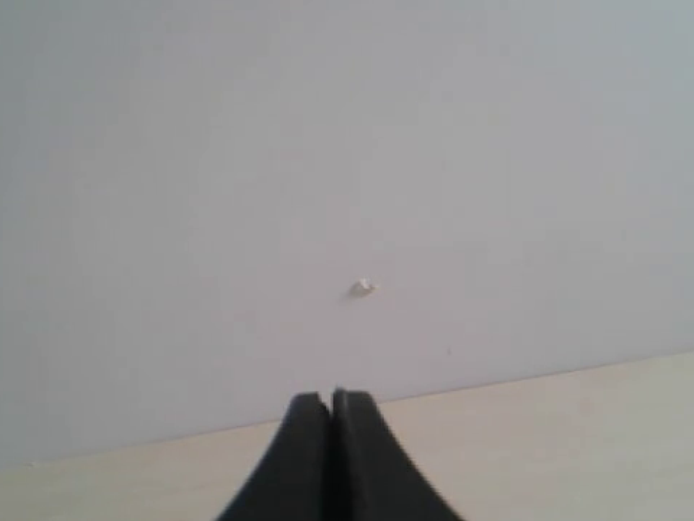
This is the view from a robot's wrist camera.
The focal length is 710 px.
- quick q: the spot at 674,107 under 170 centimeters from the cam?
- Yes.
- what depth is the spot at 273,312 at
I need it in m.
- 0.709 meters.
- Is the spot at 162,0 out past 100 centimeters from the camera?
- No.
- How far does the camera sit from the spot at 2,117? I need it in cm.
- 61.3 centimeters.
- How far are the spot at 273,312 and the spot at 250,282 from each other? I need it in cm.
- 4.0 centimeters.
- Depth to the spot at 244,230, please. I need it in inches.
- 26.9 inches.
